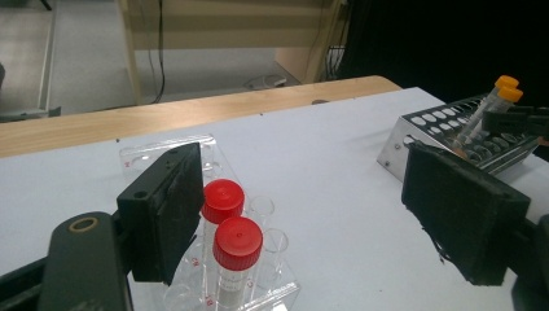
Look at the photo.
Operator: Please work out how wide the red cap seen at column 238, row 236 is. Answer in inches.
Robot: 0.8 inches.
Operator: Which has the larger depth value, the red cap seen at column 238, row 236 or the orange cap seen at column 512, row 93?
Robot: The orange cap.
